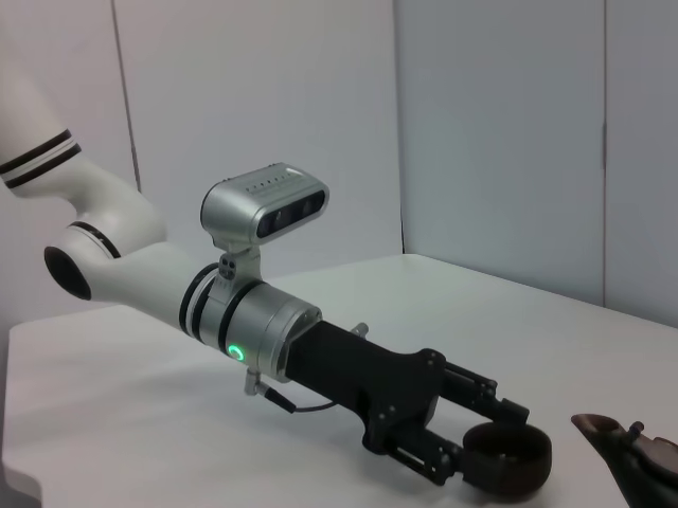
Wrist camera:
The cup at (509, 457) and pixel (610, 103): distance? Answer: Roughly 43.4 cm.
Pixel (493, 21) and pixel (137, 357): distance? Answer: Roughly 57.1 cm.
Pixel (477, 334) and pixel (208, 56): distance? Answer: Roughly 50.3 cm.
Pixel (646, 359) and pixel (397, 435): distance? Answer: Roughly 30.8 cm.
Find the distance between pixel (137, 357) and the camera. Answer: Looks like 66.0 cm.
